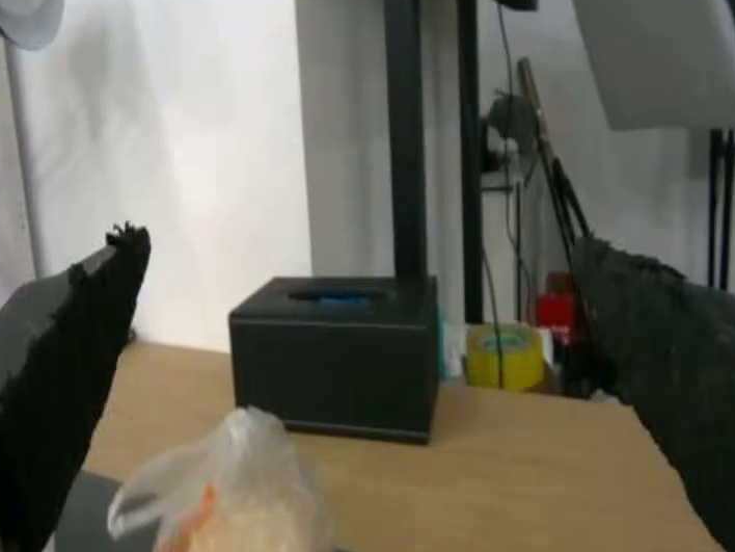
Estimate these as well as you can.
the spot at (524, 26) to the bag at (233, 505) dist: 260.3 cm
less depth (the spot at (634, 334) vs the bag at (233, 505)): the spot at (634, 334)
the spot at (602, 74) depth: 162.9 cm
the spot at (524, 26) distance from viewpoint: 250.4 cm
